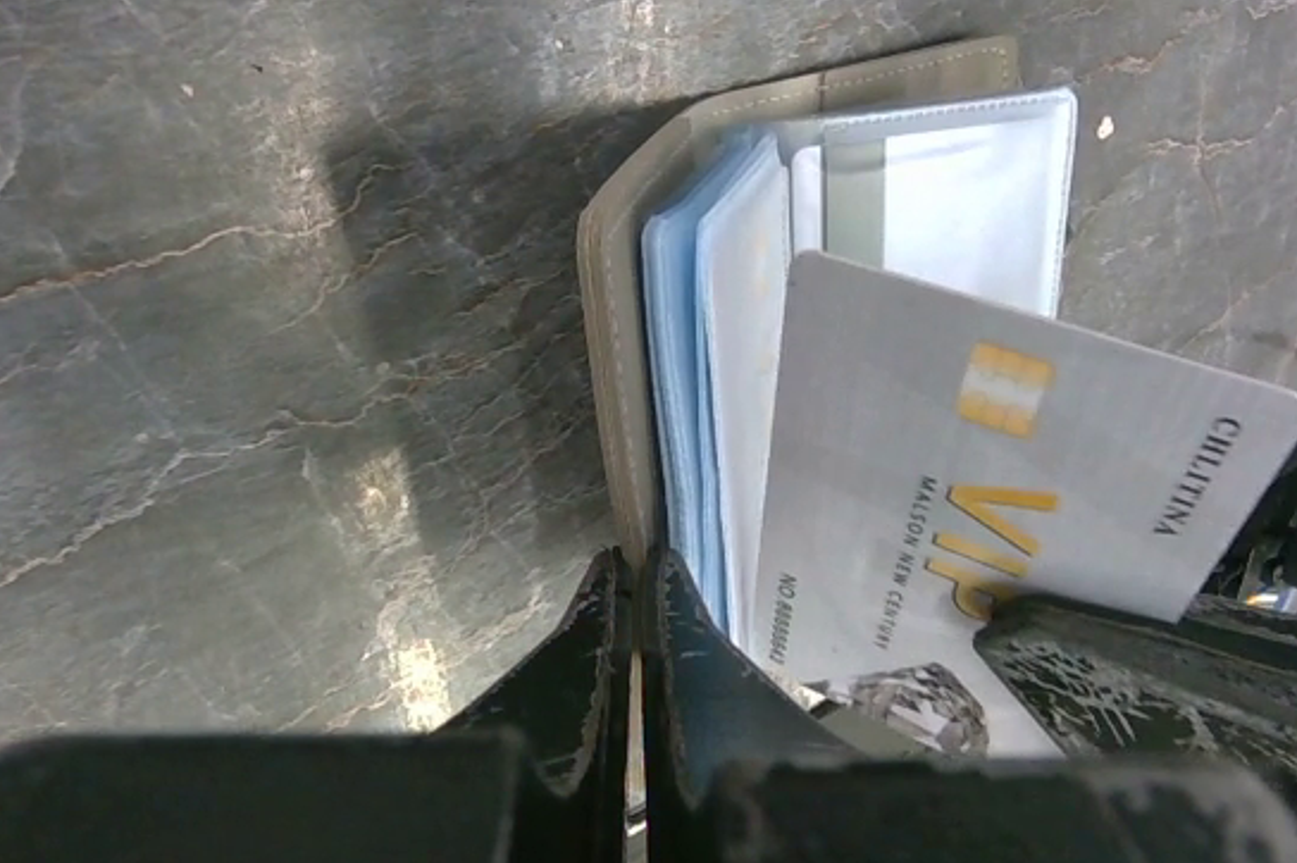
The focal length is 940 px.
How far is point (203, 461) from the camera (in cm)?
14.4
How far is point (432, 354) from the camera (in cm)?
16.0
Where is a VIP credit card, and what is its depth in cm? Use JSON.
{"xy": [973, 454], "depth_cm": 11.9}
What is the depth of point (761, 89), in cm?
18.0
